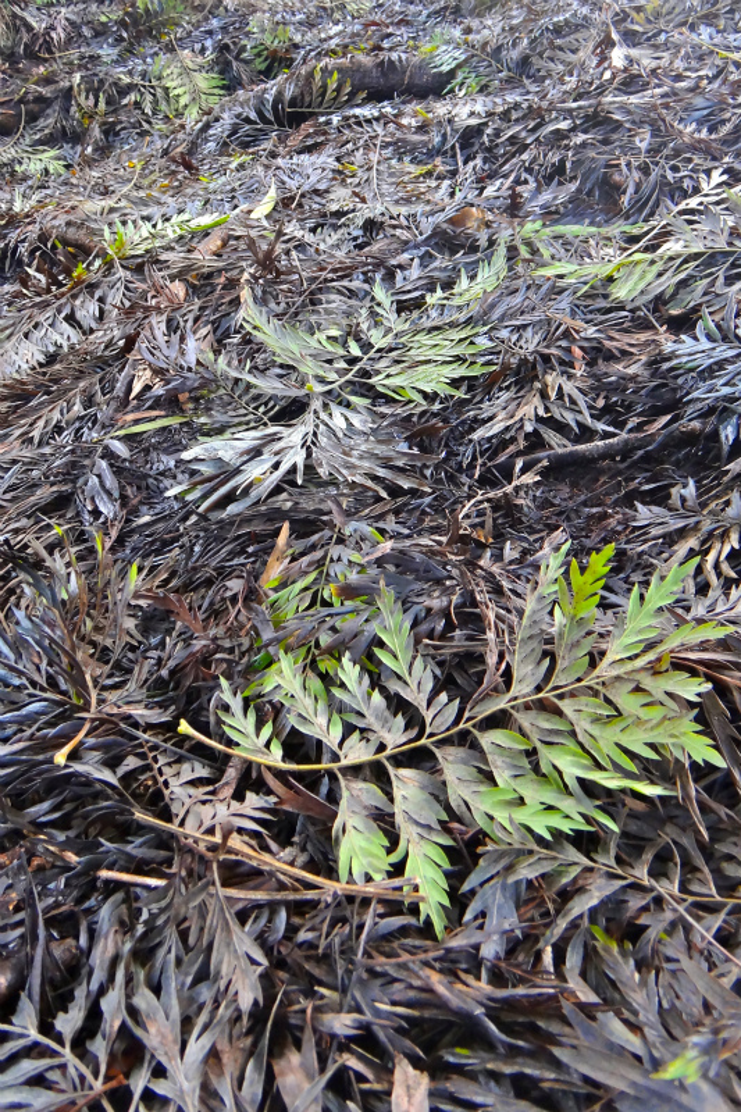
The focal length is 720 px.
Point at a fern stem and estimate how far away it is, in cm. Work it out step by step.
Position in the image: (391, 751)
Edges: (178, 730), (591, 684)
Apparent size = sqrt((591 - 178)^2 + (730 - 684)^2) = 416 px
True size ≈ 18.6 cm
Depth = focal length * true size / apparent size = 720 * 18.6 / 416 = 32.2 cm
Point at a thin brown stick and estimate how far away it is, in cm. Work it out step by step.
Position in the image: (604, 449)
Edges: (498, 469), (704, 430)
Apparent size = sqrt((704 - 498)^2 + (469 - 430)^2) = 210 px
True size ≈ 13.1 cm
Depth = focal length * true size / apparent size = 720 * 13.1 / 210 = 44.9 cm
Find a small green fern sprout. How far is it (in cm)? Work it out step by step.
Position in the image: (494, 737)
Edges: (181, 729), (723, 633)
Apparent size = sqrt((723 - 181)^2 + (729 - 633)^2) = 550 px
True size ≈ 24.7 cm
Depth = focal length * true size / apparent size = 720 * 24.7 / 550 = 32.3 cm
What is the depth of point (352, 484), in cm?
44.2
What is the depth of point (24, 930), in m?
0.300
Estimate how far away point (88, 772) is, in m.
0.329
